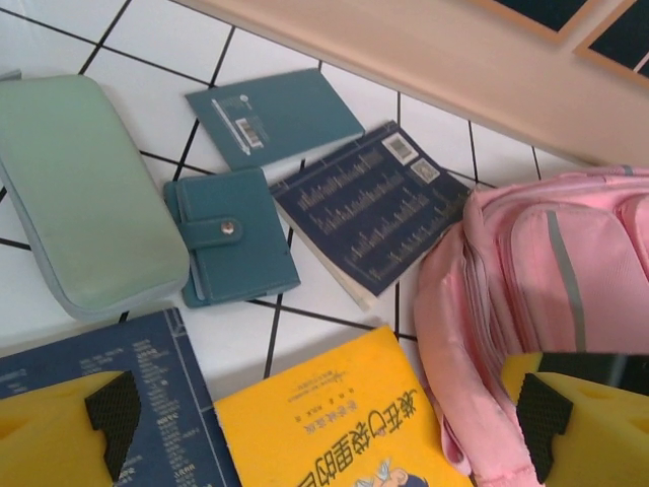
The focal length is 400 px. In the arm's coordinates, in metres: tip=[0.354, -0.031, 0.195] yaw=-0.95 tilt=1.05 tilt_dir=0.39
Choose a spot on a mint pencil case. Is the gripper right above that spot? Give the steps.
Mint pencil case: at (81, 193)
Where the gripper would land: (217, 448)
Error right in the picture ≈ -0.104 m
Error up in the picture ≈ 0.131 m
Picture right, in the arm's axes = (cos(yaw), sin(yaw)) = (cos(-0.95), sin(-0.95)) = (0.582, -0.813)
Picture up, in the arm's axes = (-sin(yaw), cos(yaw)) = (0.813, 0.582)
Move = error right × picture right + error up × picture up = -0.104 × (0.582, -0.813) + 0.131 × (0.813, 0.582) = (0.046, 0.161) m
New position = tip + move = (0.354, -0.031) + (0.046, 0.161) = (0.400, 0.130) m
Length of the move = √(0.046² + 0.161²) = 0.167 m
Lined up (within 0.02 m)? 0.167 ≥ 0.02, so no
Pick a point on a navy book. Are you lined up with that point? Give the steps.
Navy book: at (380, 208)
Where the gripper would land: (217, 448)
Error right in the picture ≈ 0.121 m
Error up in the picture ≈ 0.200 m
Picture right, in the arm's axes = (cos(yaw), sin(yaw)) = (cos(-0.95), sin(-0.95)) = (0.582, -0.813)
Picture up, in the arm's axes = (-sin(yaw), cos(yaw)) = (0.813, 0.582)
Move = error right × picture right + error up × picture up = 0.121 × (0.582, -0.813) + 0.200 × (0.813, 0.582) = (0.233, 0.018) m
New position = tip + move = (0.354, -0.031) + (0.233, 0.018) = (0.587, -0.013) m
Length of the move = √(0.233² + 0.018²) = 0.234 m
Lined up (within 0.02 m)? 0.234 ≥ 0.02, so no
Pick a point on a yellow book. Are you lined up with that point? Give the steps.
Yellow book: at (335, 426)
Where the gripper would land: (217, 448)
Error right in the picture ≈ 0.072 m
Error up in the picture ≈ 0.013 m
Picture right, in the arm's axes = (cos(yaw), sin(yaw)) = (cos(-0.95), sin(-0.95)) = (0.582, -0.813)
Picture up, in the arm's axes = (-sin(yaw), cos(yaw)) = (0.813, 0.582)
Move = error right × picture right + error up × picture up = 0.072 × (0.582, -0.813) + 0.013 × (0.813, 0.582) = (0.052, -0.051) m
New position = tip + move = (0.354, -0.031) + (0.052, -0.051) = (0.406, -0.082) m
Length of the move = √(0.052² + (-0.051)²) = 0.073 m
Lined up (within 0.02 m)? 0.073 ≥ 0.02, so no
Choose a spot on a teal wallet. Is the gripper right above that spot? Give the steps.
Teal wallet: at (233, 238)
Where the gripper would land: (217, 448)
Error right in the picture ≈ -0.008 m (measured parallel to the ground, though from here the point appears right of the landing spot)
Error up in the picture ≈ 0.135 m
Picture right, in the arm's axes = (cos(yaw), sin(yaw)) = (cos(-0.95), sin(-0.95)) = (0.582, -0.813)
Picture up, in the arm's axes = (-sin(yaw), cos(yaw)) = (0.813, 0.582)
Move = error right × picture right + error up × picture up = -0.008 × (0.582, -0.813) + 0.135 × (0.813, 0.582) = (0.105, 0.085) m
New position = tip + move = (0.354, -0.031) + (0.105, 0.085) = (0.459, 0.054) m
Length of the move = √(0.105² + 0.085²) = 0.135 m
Lined up (within 0.02 m)? 0.135 ≥ 0.02, so no
